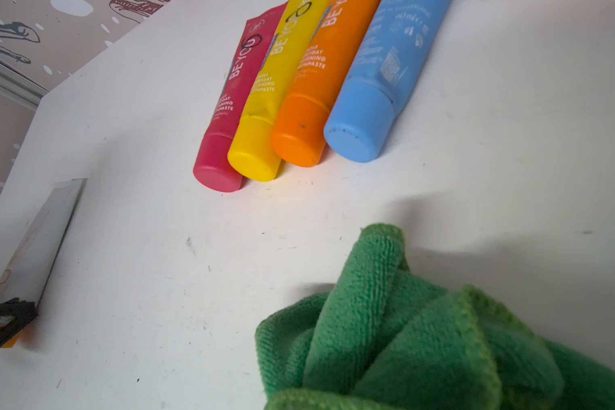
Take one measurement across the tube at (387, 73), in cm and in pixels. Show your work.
True span ≈ 2.8 cm
Edge pixels: (354, 59), (414, 85)
Span in pixels = √((414 - 354)² + (85 - 59)²) = 65 px
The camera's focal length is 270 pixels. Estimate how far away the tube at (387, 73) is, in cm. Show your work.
Depth = focal length · true span / span in pixels = 270 · 2.8 / 65 = 11.6 cm
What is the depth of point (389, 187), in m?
0.115
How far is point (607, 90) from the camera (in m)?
0.087
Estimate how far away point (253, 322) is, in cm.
13.4
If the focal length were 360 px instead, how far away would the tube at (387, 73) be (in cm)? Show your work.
Depth = focal length · true span / span in pixels = 360 · 2.8 / 65 = 15.5 cm
